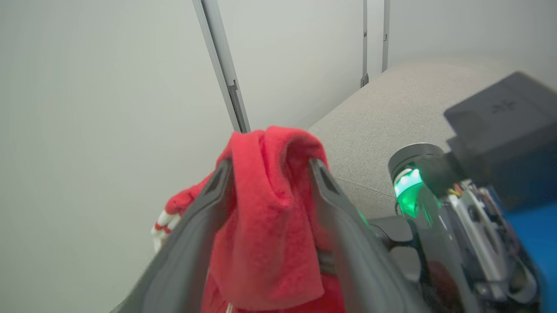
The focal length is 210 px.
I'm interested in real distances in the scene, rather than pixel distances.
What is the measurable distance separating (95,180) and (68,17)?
0.35 meters

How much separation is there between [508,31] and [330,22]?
31.24 inches

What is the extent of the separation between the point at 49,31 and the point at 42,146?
0.23 metres

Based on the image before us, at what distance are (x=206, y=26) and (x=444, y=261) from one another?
71.7 centimetres

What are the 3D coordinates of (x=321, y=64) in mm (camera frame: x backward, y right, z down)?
(-1088, 218, -432)

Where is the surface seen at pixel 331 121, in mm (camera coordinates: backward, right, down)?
(-643, 158, -83)

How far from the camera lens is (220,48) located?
0.66m

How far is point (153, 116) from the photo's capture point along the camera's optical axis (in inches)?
21.84

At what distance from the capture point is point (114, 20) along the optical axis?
0.45m

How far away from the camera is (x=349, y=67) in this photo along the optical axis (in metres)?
1.32

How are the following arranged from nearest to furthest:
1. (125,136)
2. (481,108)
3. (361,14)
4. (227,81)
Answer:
(481,108), (125,136), (227,81), (361,14)

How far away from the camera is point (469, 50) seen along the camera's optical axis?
103.4 centimetres

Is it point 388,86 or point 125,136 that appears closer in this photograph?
point 125,136

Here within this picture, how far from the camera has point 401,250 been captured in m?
0.11

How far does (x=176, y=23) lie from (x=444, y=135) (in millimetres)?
697

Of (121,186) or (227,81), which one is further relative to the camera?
(227,81)

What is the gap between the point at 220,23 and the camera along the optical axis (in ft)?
2.10

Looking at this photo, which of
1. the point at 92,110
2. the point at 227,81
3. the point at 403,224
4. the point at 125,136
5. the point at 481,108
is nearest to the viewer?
the point at 481,108

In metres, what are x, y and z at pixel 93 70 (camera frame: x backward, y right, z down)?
(-0.442, -0.400, -0.170)

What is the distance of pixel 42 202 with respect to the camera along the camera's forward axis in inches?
16.48

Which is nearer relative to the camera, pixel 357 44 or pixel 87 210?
pixel 87 210

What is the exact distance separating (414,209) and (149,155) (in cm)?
61.4

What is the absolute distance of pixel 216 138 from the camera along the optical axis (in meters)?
0.71
